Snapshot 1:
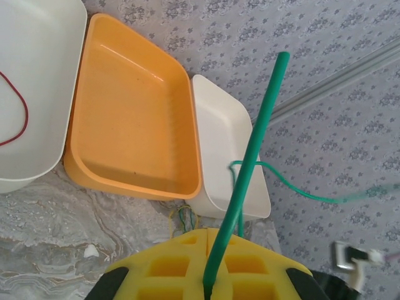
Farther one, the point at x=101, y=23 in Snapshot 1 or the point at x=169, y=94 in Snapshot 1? It would be the point at x=169, y=94 in Snapshot 1.
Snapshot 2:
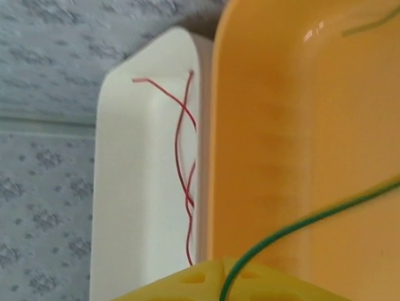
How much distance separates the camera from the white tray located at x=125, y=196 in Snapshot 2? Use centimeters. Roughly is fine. Roughly 47 cm.
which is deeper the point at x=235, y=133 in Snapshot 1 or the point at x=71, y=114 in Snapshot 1 The point at x=235, y=133 in Snapshot 1, it's more distant.
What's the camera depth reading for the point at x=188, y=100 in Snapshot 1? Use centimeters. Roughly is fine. Close to 57 cm.
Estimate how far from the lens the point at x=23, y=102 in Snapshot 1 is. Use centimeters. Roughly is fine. I'd say 36 cm.
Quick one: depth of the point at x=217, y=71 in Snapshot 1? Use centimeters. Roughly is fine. Looks like 69 cm.
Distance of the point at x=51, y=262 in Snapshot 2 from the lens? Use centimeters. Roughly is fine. The point at x=51, y=262 in Snapshot 2 sits about 67 cm away.
